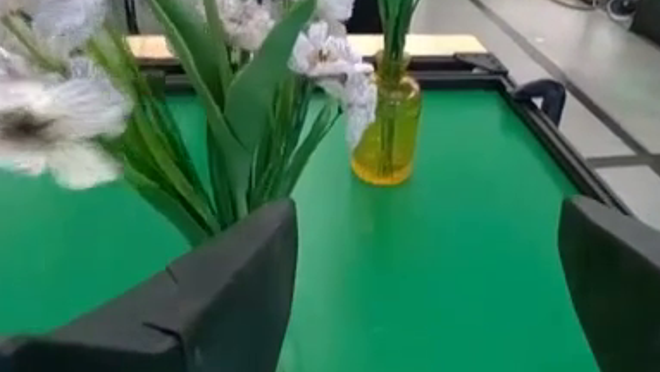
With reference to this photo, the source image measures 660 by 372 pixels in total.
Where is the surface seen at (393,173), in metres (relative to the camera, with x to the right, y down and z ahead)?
(0.064, -0.013, 0.555)

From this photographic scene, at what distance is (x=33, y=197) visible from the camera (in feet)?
1.744

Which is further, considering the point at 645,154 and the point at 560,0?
the point at 560,0

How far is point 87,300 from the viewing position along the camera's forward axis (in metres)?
0.435

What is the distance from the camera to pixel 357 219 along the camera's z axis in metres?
0.521

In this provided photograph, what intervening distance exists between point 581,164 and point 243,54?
0.479 m

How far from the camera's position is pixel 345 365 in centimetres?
39.4

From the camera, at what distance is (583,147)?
2.203 m

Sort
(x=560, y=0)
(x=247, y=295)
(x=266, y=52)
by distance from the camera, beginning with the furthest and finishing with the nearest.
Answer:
(x=560, y=0) > (x=266, y=52) > (x=247, y=295)

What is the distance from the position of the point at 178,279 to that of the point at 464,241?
0.448 meters

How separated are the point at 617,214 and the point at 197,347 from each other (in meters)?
0.071

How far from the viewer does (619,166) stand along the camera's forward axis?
6.864 ft

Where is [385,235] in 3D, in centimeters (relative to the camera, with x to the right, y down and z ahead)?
(5.0, 4.3, 50.4)

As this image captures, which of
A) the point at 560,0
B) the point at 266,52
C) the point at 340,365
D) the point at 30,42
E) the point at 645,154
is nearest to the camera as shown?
the point at 30,42

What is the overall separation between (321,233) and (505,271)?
0.530 feet

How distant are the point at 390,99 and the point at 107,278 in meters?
0.280

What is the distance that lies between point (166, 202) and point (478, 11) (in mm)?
3620

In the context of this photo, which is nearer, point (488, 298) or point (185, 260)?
point (185, 260)

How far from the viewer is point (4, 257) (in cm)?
46.9

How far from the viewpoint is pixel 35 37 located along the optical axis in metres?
0.169

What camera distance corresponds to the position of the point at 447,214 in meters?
0.530

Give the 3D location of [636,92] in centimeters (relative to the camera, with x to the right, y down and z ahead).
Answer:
(151.4, -46.1, 263.6)

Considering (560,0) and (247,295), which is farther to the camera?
(560,0)
